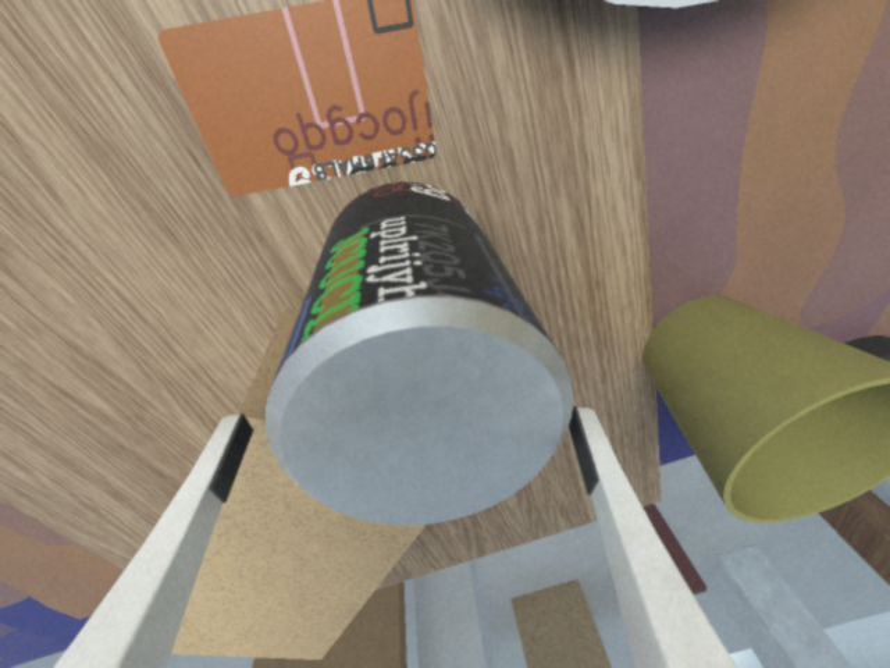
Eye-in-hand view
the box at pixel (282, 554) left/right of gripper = left
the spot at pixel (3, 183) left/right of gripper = left
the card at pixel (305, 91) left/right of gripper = left
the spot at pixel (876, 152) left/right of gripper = right
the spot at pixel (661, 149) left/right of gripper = right
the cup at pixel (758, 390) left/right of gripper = right
